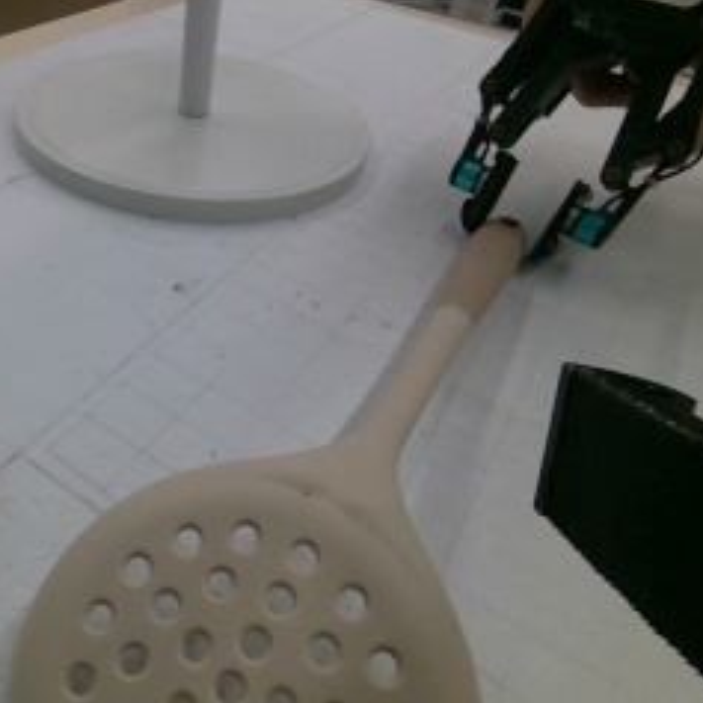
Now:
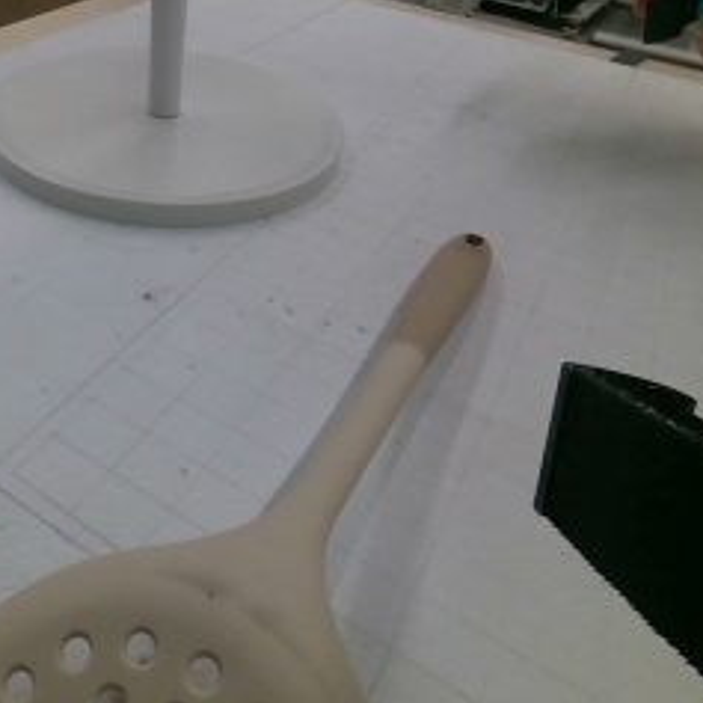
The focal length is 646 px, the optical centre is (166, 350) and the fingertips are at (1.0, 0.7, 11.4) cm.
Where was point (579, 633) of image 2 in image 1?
[600, 621]
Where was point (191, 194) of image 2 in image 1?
[220, 190]
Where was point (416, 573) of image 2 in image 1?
[442, 558]
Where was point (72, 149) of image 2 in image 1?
[104, 145]
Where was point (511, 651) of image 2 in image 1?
[533, 635]
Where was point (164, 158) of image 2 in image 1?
[194, 156]
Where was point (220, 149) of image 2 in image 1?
[249, 149]
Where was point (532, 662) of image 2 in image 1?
[553, 647]
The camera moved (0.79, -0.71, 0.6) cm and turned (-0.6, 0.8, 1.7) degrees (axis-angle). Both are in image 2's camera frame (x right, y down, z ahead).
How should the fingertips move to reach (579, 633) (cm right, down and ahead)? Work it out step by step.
In image 1: (600, 621)
Lens distortion: small
With the camera's turn undone = (600, 621) rotated by (0.6, -0.8, -1.7) degrees = (593, 598)
Shift in y = 598 − 633 = -35 px
Pixels from centre = 598 − 350 = 248 px
Depth = (focal length × move down − pixels from centre × move ahead) ÷ shift = (646 × (-0.71) − 248 × 0.6) ÷ (-35) = (-458.66 − 148.8) ÷ (-35) = -607.46 ÷ (-35) = 17.4 cm
Right of the camera ≈ 11.3 cm
Down from the camera ≈ 7.7 cm
From the fingertips = (right, down, depth) − fingertips = (11.3, 7.7, 17.4) − (1.0, 0.7, 11.4) = (10.3, 7.0, 6.0) cm
Is that point where the fingertips would close? no
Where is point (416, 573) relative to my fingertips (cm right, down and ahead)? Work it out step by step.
In image 1: (442, 558)
Lens distortion: small
With the camera's turn undone = (442, 558) rotated by (0.6, -0.8, -1.7) degrees = (436, 541)
Shift in y = 541 − 573 = -32 px
Pixels from centre = 541 − 350 = 191 px
Depth = (focal length × move down − pixels from centre × move ahead) ÷ shift = (646 × (-0.71) − 191 × 0.6) ÷ (-32) = (-458.66 − 114.6) ÷ (-32) = -573.26 ÷ (-32) = 17.9 cm
Right of the camera = (x − centre x) × depth ÷ focal length = (416 − 166) × 17.9 ÷ 646 = 6.9 cm
Down from the camera = (y − centre y) × depth ÷ focal length = (573 − 350) × 17.9 ÷ 646 = 6.2 cm
From the fingertips = (right, down, depth) − fingertips = (6.9, 6.2, 17.9) − (1.0, 0.7, 11.4) = (5.9, 5.5, 6.5) cm
Is that point where the fingertips would close? no
